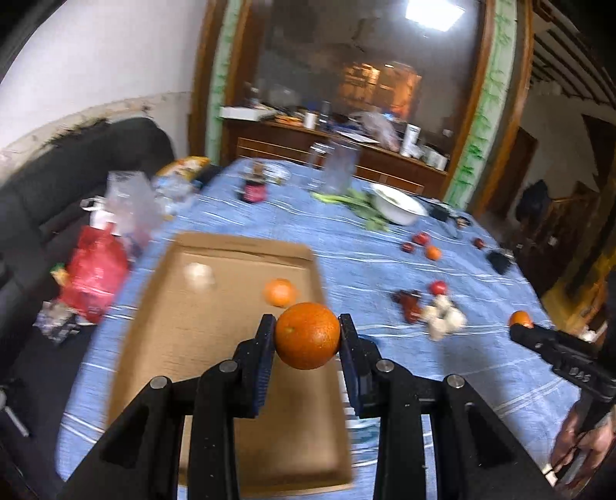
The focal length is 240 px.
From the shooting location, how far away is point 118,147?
0.73 m

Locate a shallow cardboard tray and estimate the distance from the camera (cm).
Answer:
(185, 319), 24.0 cm

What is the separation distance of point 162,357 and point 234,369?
0.18 meters

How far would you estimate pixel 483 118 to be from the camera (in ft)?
2.71

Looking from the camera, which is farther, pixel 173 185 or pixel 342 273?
pixel 173 185

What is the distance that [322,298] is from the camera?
279 millimetres

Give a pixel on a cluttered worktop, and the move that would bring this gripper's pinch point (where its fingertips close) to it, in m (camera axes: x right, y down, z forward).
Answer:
(385, 239), offset (0.164, -0.077, 0.344)

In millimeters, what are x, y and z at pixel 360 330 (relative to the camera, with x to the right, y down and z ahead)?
(68, 92, 289)

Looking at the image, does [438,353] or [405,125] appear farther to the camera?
[405,125]

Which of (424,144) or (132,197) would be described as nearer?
(132,197)

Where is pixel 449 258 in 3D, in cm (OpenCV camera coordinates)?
(33.0, -0.2, 47.9)

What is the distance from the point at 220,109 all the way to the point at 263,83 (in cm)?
31.8

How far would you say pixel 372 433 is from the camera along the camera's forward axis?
0.18 m

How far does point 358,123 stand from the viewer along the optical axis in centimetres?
107.3

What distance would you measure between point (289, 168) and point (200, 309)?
563 mm

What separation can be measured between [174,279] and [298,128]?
98.7 centimetres

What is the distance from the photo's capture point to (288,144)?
1.07 metres

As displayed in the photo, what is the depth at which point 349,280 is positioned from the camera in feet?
1.18

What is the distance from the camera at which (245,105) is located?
1110 millimetres
